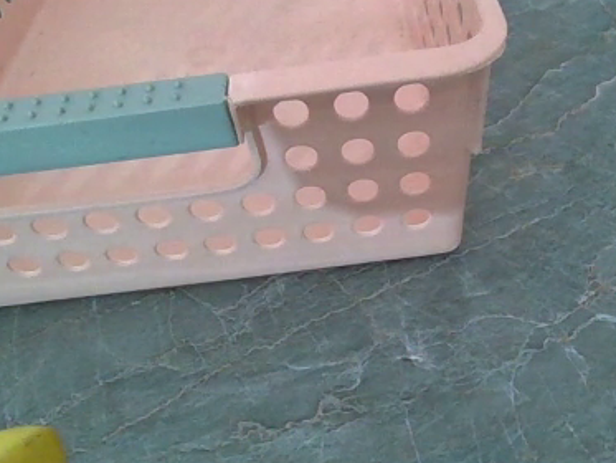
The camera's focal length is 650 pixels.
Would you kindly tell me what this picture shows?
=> A pale pink plastic basket with round holes and a teal handle sits on a green marble-patterned surface, with part of a yellow object at the bottom left corner.
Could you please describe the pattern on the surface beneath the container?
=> It has pale, irregular veins running across it, like marble.
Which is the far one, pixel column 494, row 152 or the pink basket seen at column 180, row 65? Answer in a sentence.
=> The pink basket seen at column 180, row 65 lies farther out.
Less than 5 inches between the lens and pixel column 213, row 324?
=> nope
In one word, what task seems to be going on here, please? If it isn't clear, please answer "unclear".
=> Unclear
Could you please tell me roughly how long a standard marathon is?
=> About 42 kilometres
